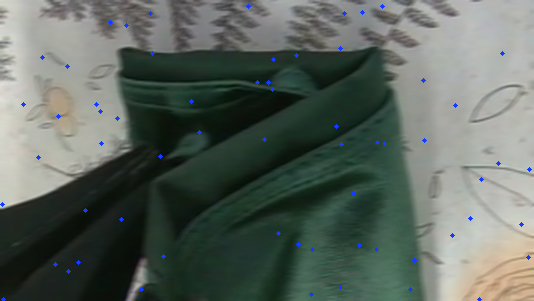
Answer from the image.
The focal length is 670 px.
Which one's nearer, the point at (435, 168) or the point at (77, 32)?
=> point at (435, 168)
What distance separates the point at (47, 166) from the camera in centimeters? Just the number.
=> 22.4
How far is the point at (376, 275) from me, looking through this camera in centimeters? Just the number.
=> 17.4
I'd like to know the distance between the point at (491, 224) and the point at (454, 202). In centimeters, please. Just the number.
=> 1.0
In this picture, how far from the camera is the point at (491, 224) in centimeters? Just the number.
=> 16.8
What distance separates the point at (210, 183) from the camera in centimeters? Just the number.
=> 16.2
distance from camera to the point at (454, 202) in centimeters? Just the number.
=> 17.0
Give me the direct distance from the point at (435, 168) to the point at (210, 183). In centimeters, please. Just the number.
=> 5.4
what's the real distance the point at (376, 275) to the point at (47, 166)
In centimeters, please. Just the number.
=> 11.8
